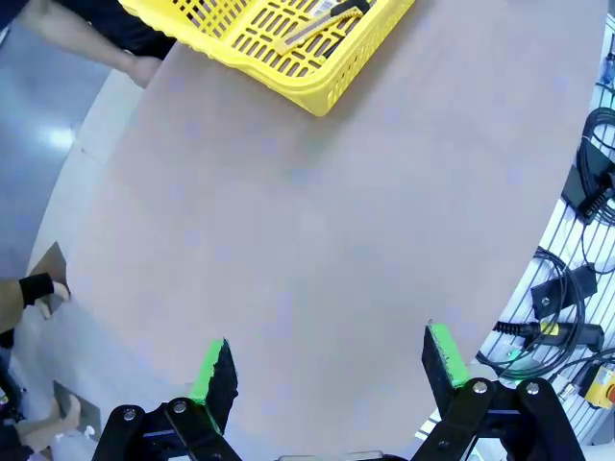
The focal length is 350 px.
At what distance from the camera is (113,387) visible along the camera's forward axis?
57.48 inches

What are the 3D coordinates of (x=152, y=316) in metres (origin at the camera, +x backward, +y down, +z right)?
(-0.464, 0.121, -0.224)

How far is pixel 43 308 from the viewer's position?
1.485m

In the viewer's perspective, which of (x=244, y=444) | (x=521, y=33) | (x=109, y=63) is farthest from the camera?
(x=244, y=444)

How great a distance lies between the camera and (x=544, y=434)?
67 mm

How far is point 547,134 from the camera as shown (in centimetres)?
38.2

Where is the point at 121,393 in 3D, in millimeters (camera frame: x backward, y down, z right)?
(-1454, 808, -930)

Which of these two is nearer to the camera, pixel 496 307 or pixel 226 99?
pixel 496 307

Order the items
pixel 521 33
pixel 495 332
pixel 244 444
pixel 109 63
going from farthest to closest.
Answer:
pixel 244 444 → pixel 109 63 → pixel 495 332 → pixel 521 33

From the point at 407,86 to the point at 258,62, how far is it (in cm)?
24.8

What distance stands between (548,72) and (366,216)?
353mm

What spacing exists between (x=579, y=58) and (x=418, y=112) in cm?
31.2

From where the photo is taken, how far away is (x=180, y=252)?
45.5 centimetres

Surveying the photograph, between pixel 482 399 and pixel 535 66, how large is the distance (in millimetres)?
498

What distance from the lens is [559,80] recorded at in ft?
1.233

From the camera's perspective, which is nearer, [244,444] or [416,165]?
[416,165]

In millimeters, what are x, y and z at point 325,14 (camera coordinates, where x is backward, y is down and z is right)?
(-407, -297, 26)

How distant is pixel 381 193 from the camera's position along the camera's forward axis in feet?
1.367

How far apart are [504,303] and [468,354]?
0.081 m

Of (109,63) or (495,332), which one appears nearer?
(495,332)

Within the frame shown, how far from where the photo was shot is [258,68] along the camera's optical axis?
0.236 m

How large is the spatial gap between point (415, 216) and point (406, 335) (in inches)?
5.89

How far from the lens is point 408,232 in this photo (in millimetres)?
412
